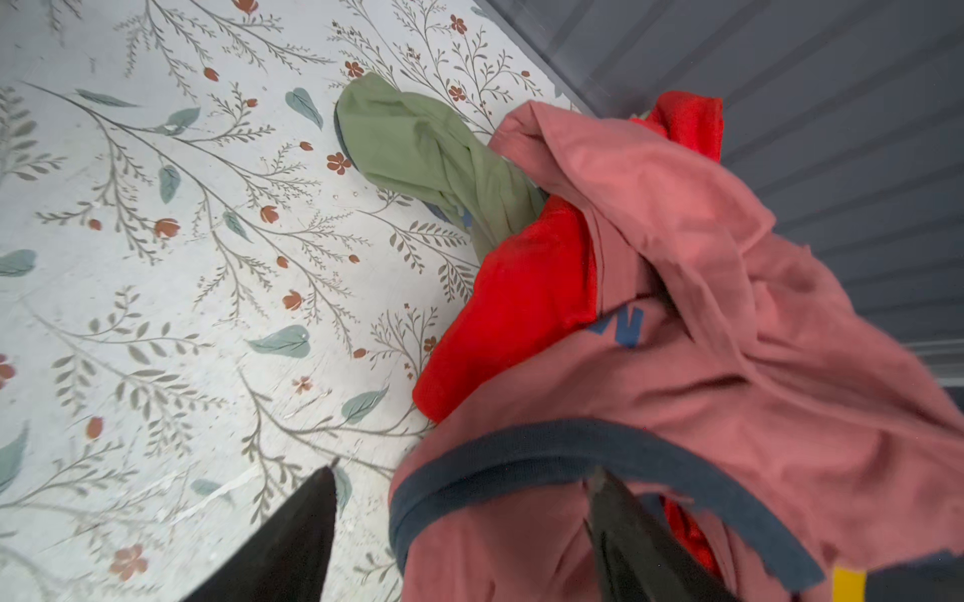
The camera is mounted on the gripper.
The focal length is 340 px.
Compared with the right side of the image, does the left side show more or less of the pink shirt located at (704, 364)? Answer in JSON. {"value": "less"}
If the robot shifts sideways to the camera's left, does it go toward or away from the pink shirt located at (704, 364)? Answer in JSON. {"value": "away from"}
